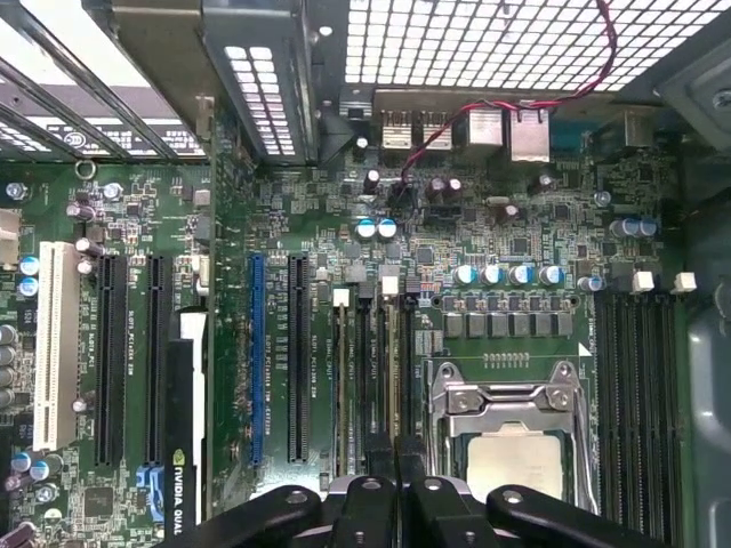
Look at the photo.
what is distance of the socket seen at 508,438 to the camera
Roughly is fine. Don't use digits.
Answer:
Twenty centimetres.
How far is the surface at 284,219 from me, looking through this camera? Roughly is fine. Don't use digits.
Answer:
Twenty-one centimetres.
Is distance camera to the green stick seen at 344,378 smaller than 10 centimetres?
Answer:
No.
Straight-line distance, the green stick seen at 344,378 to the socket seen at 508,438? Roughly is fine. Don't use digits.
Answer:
Eight centimetres.
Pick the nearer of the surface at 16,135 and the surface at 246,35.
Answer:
The surface at 246,35.
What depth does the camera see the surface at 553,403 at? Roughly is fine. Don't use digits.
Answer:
Twenty centimetres.
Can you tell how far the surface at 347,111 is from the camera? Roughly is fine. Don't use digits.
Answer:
Nineteen centimetres.
